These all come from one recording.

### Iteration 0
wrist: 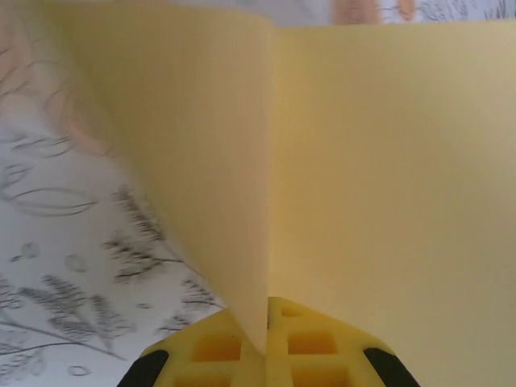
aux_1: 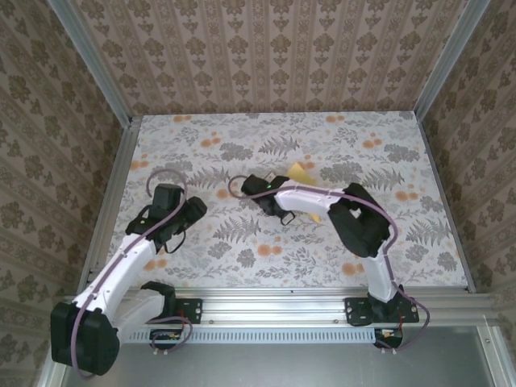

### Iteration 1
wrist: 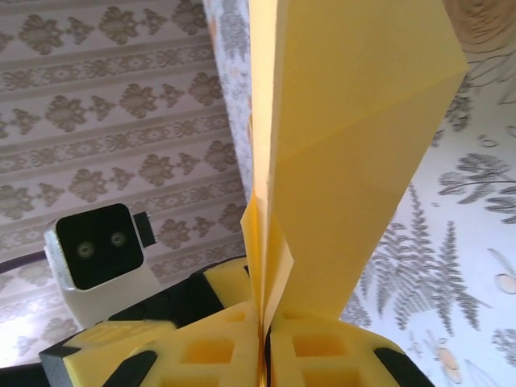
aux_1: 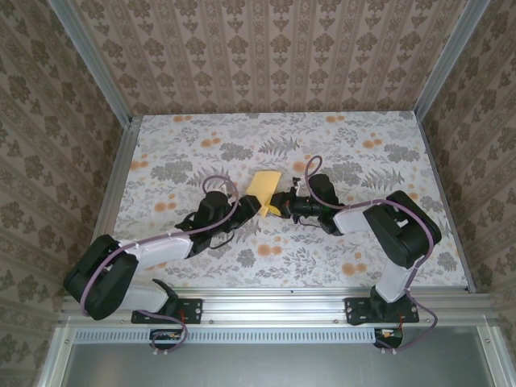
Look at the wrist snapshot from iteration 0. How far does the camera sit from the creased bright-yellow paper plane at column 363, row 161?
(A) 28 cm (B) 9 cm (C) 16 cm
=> C
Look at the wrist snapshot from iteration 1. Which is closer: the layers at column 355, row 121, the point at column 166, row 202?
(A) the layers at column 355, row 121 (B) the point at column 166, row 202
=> A
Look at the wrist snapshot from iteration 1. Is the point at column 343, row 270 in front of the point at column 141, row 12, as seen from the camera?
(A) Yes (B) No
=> A
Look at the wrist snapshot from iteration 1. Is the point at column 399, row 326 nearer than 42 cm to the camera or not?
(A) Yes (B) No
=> A
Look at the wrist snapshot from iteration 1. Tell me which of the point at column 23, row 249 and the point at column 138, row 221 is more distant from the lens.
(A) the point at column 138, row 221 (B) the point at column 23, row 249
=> B
